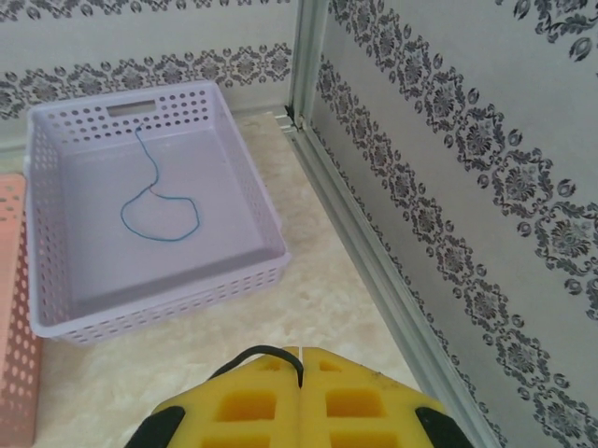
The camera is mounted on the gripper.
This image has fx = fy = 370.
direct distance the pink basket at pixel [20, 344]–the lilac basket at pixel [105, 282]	11 cm
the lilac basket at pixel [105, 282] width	26 cm
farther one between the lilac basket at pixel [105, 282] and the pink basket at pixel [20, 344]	the lilac basket
